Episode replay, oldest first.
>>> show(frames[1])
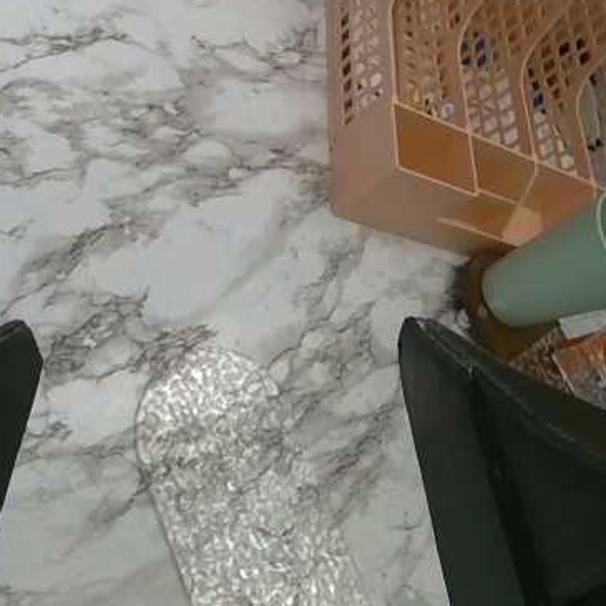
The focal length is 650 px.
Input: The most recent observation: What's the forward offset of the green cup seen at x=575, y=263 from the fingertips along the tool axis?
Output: 221 millimeters
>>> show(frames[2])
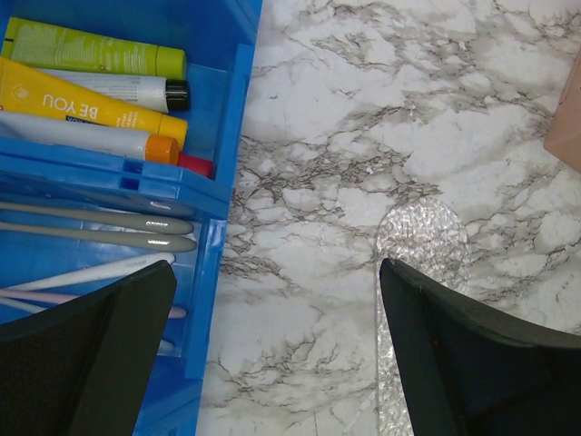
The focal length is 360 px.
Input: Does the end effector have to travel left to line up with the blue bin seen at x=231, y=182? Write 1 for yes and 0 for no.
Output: 1
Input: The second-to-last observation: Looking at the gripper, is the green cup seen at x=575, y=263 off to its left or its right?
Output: Right
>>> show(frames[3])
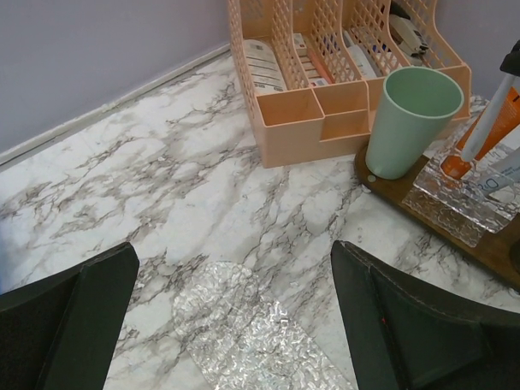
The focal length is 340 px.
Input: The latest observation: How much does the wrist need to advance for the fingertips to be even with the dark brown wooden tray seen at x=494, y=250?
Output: 136 millimeters
